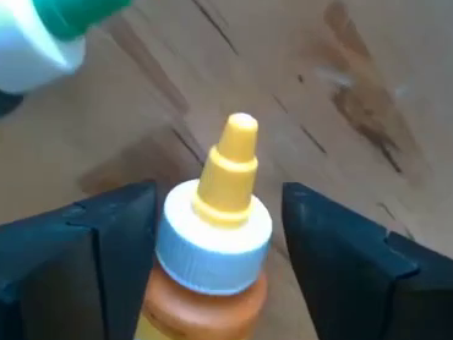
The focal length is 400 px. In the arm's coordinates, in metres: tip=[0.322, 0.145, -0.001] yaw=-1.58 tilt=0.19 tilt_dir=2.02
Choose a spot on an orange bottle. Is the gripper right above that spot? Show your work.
Orange bottle: pixel (206, 295)
Spot straight below the gripper: (226, 197)
Error right in the image ≈ -0.002 m
Error up in the image ≈ -0.011 m
Image right, in the arm's axes = (cos(yaw), sin(yaw)) = (cos(-1.58), sin(-1.58)) = (-0.009, -1.000)
Image up, in the arm's axes = (-sin(yaw), cos(yaw)) = (1.000, -0.009)
Move = error right × image right + error up × image up = -0.002 × (-0.009, -1.000) + (-0.011) × (1.000, -0.009) = (-0.011, 0.002) m
Target = tip + move = (0.322, 0.145) + (-0.011, 0.002) = (0.311, 0.147) m
Distance to move = √((-0.011)² + 0.002²) = 0.011 m
Lined up (within 0.02 m)? 0.011 < 0.02, so yes
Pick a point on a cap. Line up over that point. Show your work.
Cap: pixel (217, 221)
Spot straight below the gripper: (226, 197)
Error right in the image ≈ 0.000 m
Error up in the image ≈ 0.006 m (as if seen from straight overhead; perspective puts the point's pixel below the landing spot)
Image right, in the arm's axes = (cos(yaw), sin(yaw)) = (cos(-1.58), sin(-1.58)) = (-0.009, -1.000)
Image up, in the arm's axes = (-sin(yaw), cos(yaw)) = (1.000, -0.009)
Move = error right × image right + error up × image up = 0.000 × (-0.009, -1.000) + 0.006 × (1.000, -0.009) = (0.006, 0.000) m
Target = tip + move = (0.322, 0.145) + (0.006, 0.000) = (0.328, 0.145) m
Distance to move = √(0.006² + 0.000²) = 0.006 m
Lined up to begin with (within 0.02 m)? 0.006 < 0.02, so yes
